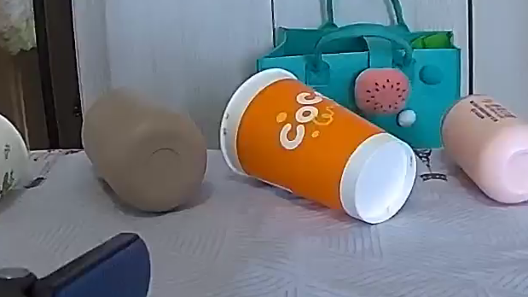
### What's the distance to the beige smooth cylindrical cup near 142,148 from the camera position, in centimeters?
around 41.4 cm

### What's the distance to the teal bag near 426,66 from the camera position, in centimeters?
around 91.8 cm

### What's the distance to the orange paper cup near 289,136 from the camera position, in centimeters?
around 43.8 cm

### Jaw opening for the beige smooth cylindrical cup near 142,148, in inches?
around 2.8 in

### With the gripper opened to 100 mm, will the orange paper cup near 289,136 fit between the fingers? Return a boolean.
true

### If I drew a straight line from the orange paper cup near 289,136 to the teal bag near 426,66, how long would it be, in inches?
around 20.0 in

